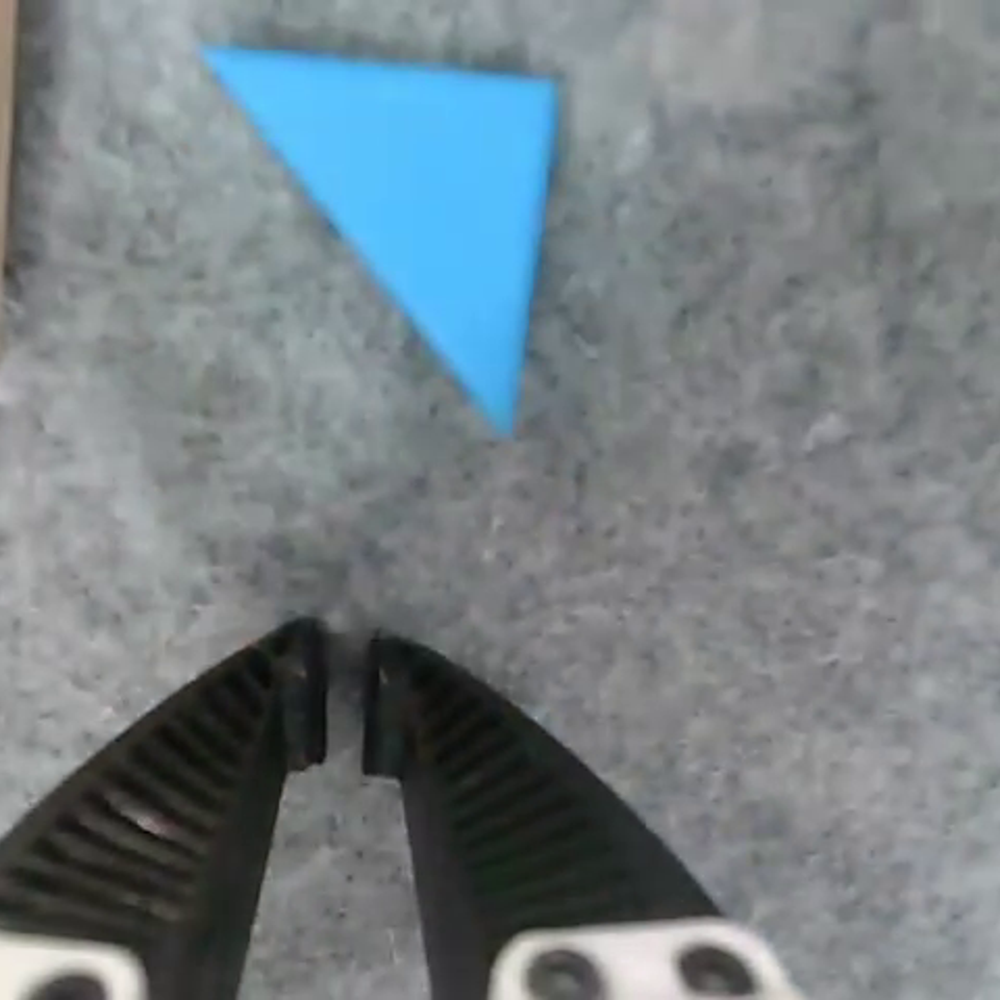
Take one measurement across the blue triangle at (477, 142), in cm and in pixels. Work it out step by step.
Physical size ≈ 2.4 cm
Endpoints: (351, 243), (553, 82)
Size in pixels = sqrt((553 - 351)^2 + (243 - 82)^2) = 258 px
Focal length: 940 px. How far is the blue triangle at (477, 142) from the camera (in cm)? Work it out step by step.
Depth = focal length * physical size / size in pixels = 940 * 2.4 / 258 = 8.7 cm
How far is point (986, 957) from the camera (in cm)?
13.6
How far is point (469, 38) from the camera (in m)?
0.10
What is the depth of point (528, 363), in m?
0.11
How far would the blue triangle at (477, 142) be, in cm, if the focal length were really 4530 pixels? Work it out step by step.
Depth = focal length * physical size / size in pixels = 4530 * 2.4 / 258 = 42.1 cm
